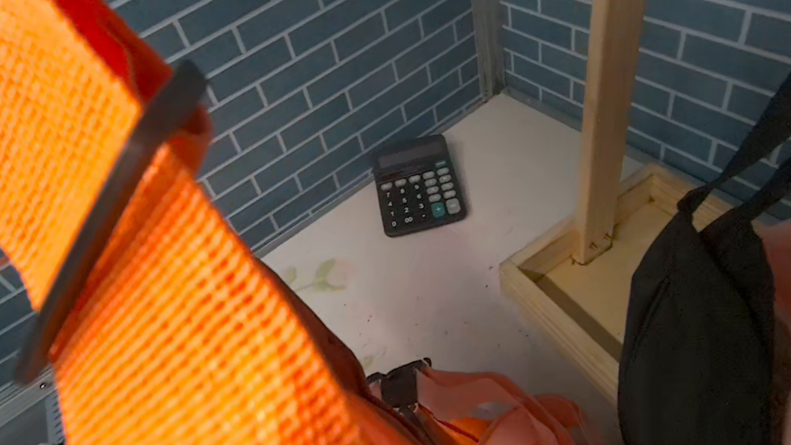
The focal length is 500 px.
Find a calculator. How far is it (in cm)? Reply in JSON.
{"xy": [414, 174], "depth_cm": 75.3}
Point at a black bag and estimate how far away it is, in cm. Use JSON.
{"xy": [694, 392], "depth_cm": 35.2}
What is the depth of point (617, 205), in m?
0.56
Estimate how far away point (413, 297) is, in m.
0.65
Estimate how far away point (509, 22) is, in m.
0.82
